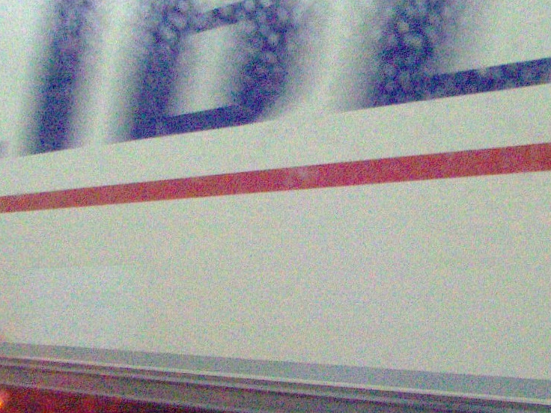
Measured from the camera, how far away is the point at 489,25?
2.02m

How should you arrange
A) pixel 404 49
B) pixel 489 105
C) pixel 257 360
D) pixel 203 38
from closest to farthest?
pixel 489 105 < pixel 404 49 < pixel 257 360 < pixel 203 38

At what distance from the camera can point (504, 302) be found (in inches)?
76.3

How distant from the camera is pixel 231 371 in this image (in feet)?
7.70

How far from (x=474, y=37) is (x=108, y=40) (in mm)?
1502

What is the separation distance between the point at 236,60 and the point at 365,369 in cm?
110

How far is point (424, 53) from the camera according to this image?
2.12m

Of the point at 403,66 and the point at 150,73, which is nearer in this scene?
the point at 403,66

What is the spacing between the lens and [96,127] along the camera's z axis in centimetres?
296

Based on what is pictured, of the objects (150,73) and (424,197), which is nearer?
(424,197)

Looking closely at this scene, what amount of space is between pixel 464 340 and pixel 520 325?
173mm

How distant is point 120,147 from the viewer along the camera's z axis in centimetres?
289

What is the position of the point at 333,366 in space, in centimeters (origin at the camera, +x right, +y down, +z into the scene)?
(18, 46, 215)

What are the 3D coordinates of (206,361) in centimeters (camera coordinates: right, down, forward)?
(-22, 50, 246)

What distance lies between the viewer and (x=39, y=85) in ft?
10.6

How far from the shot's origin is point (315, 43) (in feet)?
7.74

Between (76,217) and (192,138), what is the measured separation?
2.12ft

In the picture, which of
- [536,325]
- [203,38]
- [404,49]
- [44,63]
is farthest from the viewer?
[44,63]

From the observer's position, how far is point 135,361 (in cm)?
269

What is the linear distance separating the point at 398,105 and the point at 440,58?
0.17 meters

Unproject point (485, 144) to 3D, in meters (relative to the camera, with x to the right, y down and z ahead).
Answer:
(0.58, -0.17, 2.01)

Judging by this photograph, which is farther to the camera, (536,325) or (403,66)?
(403,66)

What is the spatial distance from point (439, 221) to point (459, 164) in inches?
6.5
